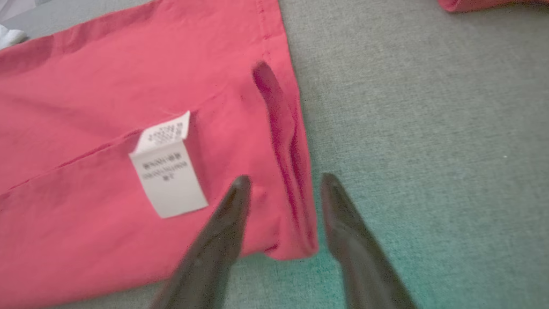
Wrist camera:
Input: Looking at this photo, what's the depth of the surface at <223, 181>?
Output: 0.14 m
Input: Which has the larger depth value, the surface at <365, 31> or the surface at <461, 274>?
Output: the surface at <365, 31>
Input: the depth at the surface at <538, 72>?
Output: 0.14 m
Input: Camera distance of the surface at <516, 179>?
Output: 0.12 m
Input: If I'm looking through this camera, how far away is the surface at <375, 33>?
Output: 0.17 m
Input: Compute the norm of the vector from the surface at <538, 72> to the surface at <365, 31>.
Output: 0.10 m
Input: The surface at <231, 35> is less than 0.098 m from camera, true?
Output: no
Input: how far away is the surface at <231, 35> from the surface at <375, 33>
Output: 0.10 m
